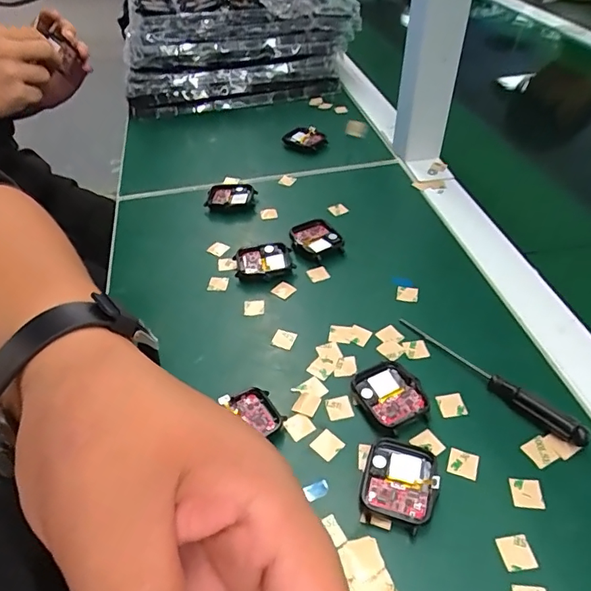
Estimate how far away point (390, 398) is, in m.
0.292
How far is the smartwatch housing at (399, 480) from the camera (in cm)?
25.7
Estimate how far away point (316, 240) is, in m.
0.404
